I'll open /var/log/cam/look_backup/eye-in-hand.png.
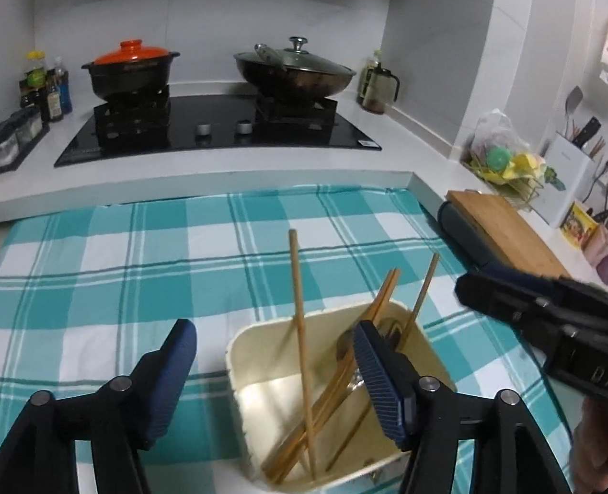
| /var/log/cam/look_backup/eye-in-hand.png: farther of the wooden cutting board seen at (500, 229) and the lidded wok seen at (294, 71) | the lidded wok |
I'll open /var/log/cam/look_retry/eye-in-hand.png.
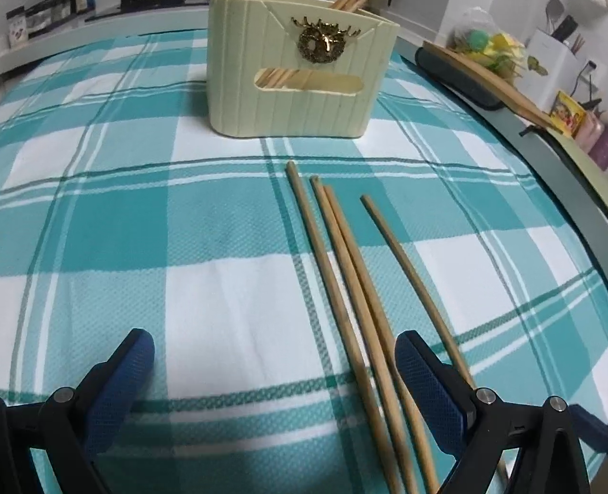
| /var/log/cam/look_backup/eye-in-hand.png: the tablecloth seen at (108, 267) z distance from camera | 356 millimetres |
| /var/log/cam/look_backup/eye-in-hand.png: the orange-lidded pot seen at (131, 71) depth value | 481 millimetres |
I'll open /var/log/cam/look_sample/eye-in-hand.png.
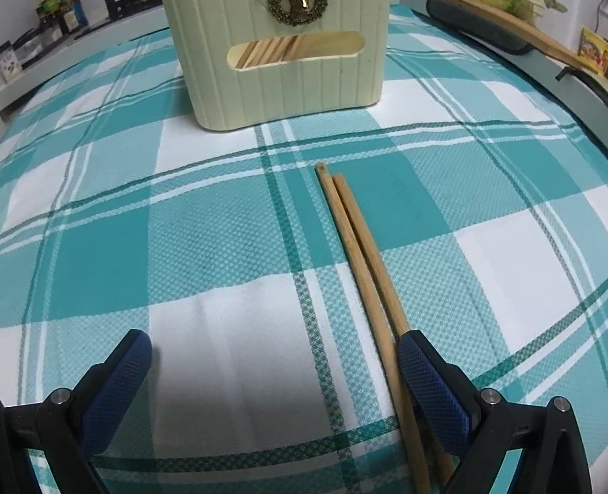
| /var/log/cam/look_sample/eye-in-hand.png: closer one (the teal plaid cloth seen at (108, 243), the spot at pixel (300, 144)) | the teal plaid cloth seen at (108, 243) |
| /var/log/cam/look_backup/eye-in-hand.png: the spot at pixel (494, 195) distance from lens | 610 millimetres |
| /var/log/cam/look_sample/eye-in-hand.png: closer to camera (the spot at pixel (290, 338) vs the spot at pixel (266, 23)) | the spot at pixel (290, 338) |
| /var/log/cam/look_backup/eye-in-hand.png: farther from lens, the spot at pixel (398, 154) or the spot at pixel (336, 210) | the spot at pixel (398, 154) |
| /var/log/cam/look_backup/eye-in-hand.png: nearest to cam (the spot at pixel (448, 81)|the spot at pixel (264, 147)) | the spot at pixel (264, 147) |
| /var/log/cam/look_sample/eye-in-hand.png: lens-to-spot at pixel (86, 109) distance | 264 millimetres |
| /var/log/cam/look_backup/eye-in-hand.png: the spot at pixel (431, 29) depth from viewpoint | 693 millimetres |
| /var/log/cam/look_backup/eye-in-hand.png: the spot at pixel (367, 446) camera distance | 252 millimetres |
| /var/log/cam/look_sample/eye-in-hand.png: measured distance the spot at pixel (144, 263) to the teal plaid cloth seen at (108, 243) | 35 millimetres |
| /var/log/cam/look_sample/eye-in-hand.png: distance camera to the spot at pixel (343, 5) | 145 millimetres |
